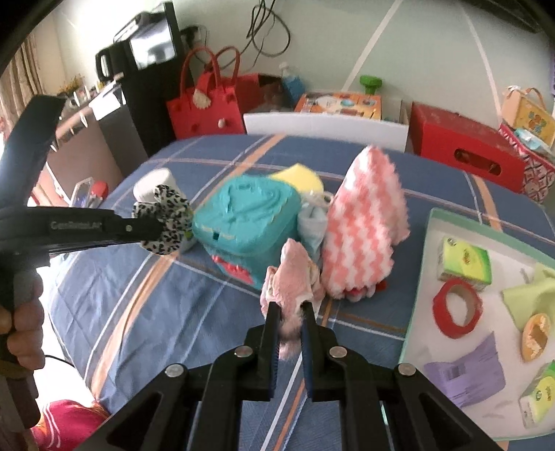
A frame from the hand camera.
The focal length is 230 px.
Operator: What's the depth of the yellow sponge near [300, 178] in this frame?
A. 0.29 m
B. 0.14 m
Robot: A. 0.29 m
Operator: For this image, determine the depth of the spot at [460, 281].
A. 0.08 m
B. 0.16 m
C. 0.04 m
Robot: B. 0.16 m
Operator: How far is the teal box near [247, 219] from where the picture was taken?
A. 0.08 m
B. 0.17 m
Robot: B. 0.17 m
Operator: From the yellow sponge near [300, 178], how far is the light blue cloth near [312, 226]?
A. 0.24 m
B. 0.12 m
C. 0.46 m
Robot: B. 0.12 m
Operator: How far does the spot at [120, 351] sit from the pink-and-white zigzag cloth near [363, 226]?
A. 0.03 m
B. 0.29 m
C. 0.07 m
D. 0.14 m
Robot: B. 0.29 m
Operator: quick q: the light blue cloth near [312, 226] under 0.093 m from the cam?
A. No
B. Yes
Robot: A. No
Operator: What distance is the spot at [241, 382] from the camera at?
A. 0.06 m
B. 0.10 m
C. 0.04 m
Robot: A. 0.06 m
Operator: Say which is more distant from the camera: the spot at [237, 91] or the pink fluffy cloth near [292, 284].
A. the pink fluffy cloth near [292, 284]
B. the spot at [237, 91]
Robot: B. the spot at [237, 91]
